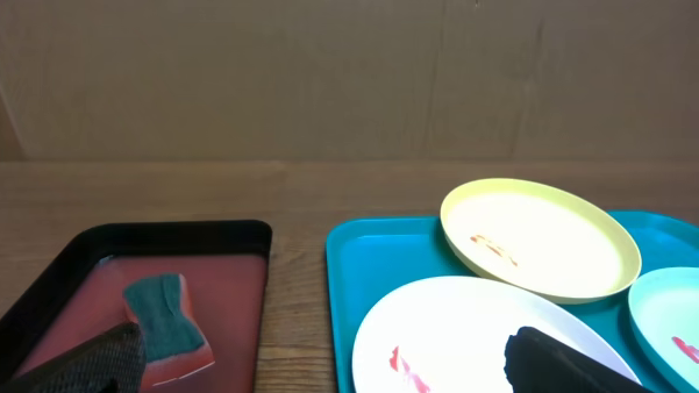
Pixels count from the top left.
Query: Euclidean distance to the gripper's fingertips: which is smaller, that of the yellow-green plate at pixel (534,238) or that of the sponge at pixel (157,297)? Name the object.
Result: The sponge.
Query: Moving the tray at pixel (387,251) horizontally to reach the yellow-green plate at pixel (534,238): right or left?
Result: Right.
